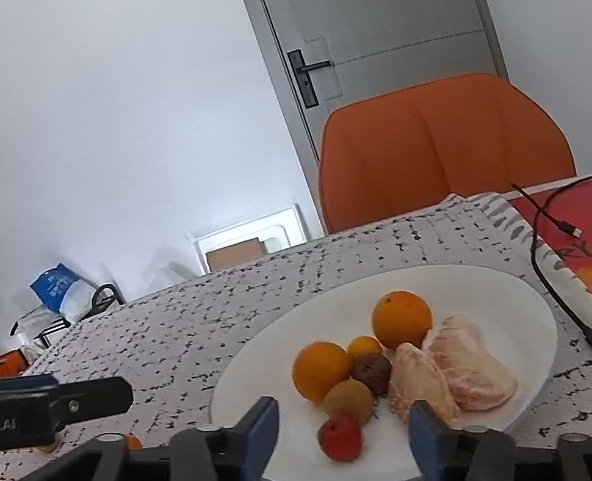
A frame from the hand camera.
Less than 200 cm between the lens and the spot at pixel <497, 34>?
Yes.

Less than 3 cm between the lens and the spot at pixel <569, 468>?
No.

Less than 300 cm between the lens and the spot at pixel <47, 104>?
Yes.

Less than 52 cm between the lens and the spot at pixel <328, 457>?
Yes.

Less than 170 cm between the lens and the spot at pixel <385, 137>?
Yes.

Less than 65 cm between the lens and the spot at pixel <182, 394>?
Yes.

